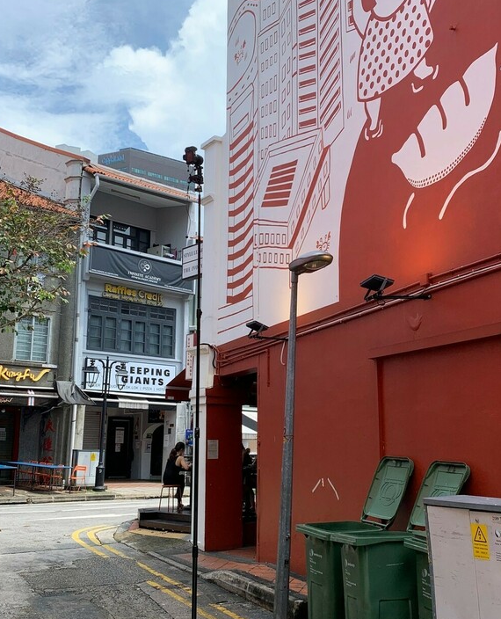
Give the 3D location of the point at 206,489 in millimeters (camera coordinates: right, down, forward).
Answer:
(-776, 3145, 11425)

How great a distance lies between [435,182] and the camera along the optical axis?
7.16 m

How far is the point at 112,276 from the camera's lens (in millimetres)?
27456

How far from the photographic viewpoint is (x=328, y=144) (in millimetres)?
9597

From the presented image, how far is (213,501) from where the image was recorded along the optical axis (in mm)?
11388

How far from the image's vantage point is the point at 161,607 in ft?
24.6

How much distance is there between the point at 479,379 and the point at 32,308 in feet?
58.6

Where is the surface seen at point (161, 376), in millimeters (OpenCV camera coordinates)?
(-3944, 2980, 29027)

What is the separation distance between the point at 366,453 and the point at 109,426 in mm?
23341

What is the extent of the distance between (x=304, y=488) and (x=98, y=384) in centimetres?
1904

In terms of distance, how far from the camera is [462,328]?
6431 mm

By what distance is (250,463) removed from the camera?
14.3m

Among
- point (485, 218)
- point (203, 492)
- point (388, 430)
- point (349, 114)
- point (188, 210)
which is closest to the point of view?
point (485, 218)

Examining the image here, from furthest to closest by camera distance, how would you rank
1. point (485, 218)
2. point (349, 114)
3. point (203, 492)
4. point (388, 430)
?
1. point (203, 492)
2. point (349, 114)
3. point (388, 430)
4. point (485, 218)

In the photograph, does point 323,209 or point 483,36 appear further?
point 323,209

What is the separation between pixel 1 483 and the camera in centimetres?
2582

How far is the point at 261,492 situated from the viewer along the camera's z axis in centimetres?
1038

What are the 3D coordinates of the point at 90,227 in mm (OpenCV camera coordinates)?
(-6777, -3462, 27902)

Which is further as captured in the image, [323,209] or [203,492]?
[203,492]

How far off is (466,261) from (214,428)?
21.3 feet

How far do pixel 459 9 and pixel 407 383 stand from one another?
4.04 metres

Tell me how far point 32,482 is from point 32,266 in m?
9.12

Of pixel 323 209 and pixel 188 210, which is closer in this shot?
pixel 323 209
